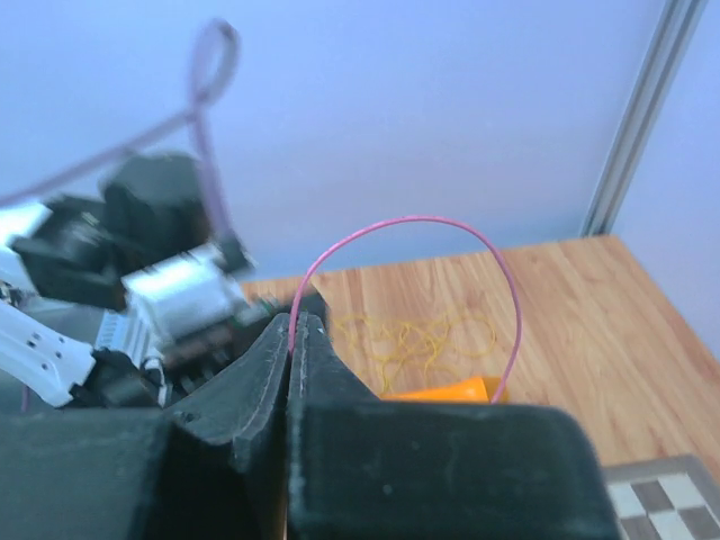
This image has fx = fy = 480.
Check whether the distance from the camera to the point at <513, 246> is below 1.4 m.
Yes
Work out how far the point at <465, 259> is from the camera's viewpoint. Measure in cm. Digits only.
83.1
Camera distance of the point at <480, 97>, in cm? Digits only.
68.9
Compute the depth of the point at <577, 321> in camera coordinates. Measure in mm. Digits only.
731
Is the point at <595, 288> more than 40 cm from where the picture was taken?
Yes
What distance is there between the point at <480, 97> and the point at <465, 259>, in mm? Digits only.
264
